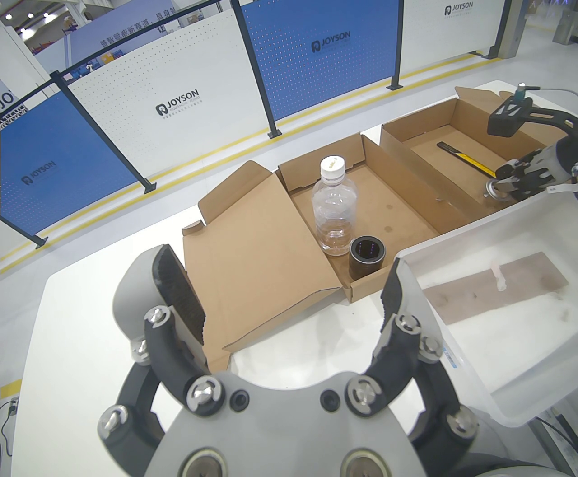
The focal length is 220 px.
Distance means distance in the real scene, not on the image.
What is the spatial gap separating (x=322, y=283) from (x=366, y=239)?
9.7 cm

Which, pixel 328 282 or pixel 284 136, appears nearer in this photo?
pixel 328 282

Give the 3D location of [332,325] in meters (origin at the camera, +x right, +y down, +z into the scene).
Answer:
(0.074, 0.120, 0.337)

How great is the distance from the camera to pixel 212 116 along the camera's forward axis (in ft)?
6.67

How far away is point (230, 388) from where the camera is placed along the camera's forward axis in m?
0.06

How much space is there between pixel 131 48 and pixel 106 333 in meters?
2.14

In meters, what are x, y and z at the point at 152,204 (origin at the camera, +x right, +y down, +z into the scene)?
(-1.302, -0.425, 2.096)

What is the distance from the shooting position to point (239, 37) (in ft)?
5.44

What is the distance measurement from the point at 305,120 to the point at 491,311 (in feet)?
8.03

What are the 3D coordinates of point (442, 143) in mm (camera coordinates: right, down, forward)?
(374, -247, 493)

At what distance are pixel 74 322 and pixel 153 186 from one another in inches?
86.05

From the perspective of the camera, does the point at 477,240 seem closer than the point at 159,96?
Yes

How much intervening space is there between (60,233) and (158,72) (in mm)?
2007

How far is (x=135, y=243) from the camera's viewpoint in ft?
1.85

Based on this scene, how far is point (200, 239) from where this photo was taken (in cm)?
49.5

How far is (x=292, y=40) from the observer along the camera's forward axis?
177.6 centimetres

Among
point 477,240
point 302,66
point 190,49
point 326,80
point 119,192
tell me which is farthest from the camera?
point 119,192

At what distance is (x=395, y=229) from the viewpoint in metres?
0.40

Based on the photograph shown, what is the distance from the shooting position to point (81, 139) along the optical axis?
1.80 m

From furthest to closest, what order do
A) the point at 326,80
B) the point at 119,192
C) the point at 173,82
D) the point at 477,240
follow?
the point at 119,192 > the point at 326,80 > the point at 173,82 > the point at 477,240

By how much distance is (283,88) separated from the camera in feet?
6.71

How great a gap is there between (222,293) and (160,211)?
1974 mm

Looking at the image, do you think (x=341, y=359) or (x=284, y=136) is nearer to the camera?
(x=341, y=359)
